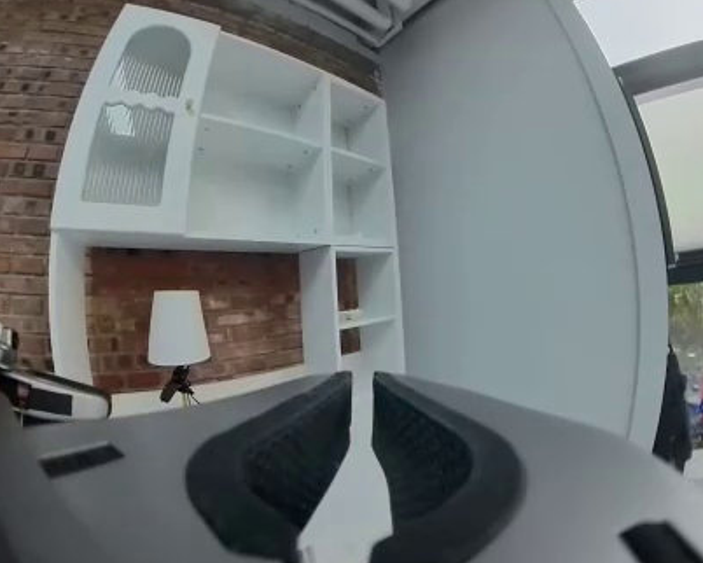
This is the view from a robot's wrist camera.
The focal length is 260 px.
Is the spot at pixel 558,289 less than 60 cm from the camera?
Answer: no
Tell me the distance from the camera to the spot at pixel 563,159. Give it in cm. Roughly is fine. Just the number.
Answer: 71
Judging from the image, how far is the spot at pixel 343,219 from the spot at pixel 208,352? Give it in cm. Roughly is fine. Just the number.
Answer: 72
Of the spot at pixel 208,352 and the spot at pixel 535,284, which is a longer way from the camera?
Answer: spot at pixel 535,284
